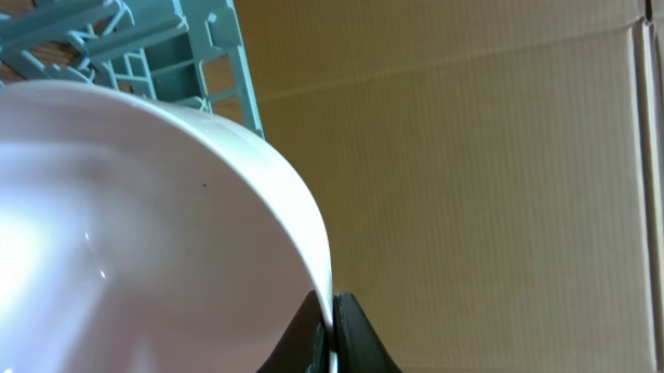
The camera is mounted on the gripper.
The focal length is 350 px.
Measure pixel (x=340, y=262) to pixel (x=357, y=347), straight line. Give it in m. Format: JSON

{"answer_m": 0.410}

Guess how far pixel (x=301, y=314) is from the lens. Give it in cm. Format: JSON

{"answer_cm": 7.8}

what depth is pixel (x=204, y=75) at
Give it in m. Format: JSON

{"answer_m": 0.268}

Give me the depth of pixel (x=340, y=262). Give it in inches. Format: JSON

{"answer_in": 18.4}

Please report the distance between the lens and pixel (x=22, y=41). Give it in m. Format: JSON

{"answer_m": 0.177}

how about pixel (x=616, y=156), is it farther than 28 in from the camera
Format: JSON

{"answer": false}

